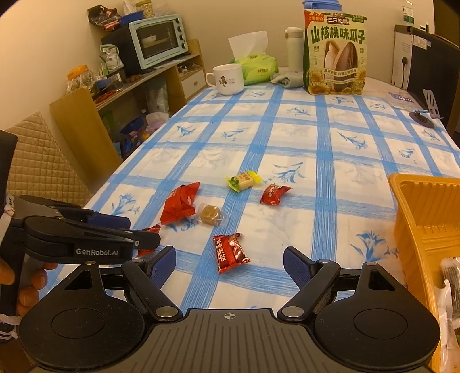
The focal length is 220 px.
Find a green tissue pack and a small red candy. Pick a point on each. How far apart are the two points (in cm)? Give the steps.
Green tissue pack: pixel (256, 67), depth ~ 58.7 cm
Small red candy: pixel (274, 193), depth ~ 26.1 cm
Difference in the image plane ~ 40.9 cm
Depth difference = 58.7 - 26.1 = 32.6 cm
Straight-line distance = sqrt(difference in the image plane**2 + depth difference**2) = sqrt(40.9**2 + 32.6**2) = 52.3 cm
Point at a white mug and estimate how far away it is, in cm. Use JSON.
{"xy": [226, 79], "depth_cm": 53.0}
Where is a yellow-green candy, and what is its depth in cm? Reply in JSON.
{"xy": [244, 180], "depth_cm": 29.2}
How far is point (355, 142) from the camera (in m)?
0.338
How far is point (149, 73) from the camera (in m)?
0.905
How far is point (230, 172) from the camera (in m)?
0.328
